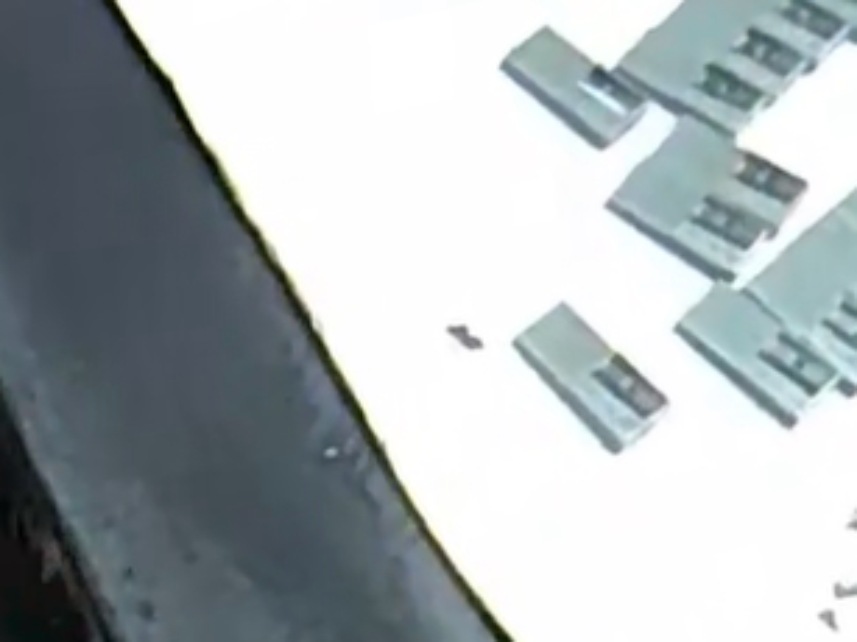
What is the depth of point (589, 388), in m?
0.309
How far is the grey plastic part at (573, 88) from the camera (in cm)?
34.3
